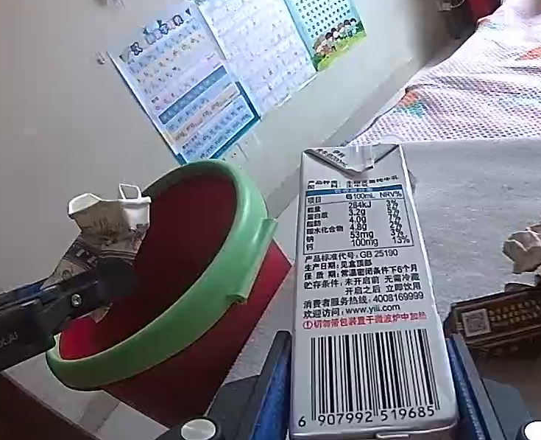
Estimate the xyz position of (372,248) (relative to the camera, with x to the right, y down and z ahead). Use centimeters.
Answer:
(2.8, 0.8, 12.2)

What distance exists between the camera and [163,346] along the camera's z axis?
0.950 feet

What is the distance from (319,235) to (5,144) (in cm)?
146.4

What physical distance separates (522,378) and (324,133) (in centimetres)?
195.7

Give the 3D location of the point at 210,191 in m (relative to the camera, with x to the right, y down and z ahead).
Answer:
(-0.060, -0.028, 0.448)

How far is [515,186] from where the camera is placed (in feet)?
1.003

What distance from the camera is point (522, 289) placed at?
0.197 metres

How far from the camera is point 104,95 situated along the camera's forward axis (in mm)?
1450

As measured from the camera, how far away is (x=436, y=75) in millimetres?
1196

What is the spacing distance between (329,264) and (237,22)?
1.778 m

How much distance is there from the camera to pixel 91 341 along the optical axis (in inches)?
17.08

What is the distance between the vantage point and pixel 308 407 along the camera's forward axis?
0.306 feet

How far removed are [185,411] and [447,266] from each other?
0.772 ft

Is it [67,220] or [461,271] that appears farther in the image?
[67,220]

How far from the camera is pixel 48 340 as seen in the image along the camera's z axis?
0.160 meters

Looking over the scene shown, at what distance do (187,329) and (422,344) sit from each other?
0.728 feet

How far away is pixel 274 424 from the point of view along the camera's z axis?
8.9cm

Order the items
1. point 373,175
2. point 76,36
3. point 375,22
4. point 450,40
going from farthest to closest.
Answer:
point 450,40
point 375,22
point 76,36
point 373,175

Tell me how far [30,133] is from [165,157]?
1.706 ft

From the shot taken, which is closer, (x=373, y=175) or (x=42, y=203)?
(x=373, y=175)

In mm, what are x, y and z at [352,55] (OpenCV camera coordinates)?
(379, -817, 2122)

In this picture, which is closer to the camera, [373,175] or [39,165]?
[373,175]

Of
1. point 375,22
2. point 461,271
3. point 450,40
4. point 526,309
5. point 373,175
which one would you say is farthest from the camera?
point 450,40
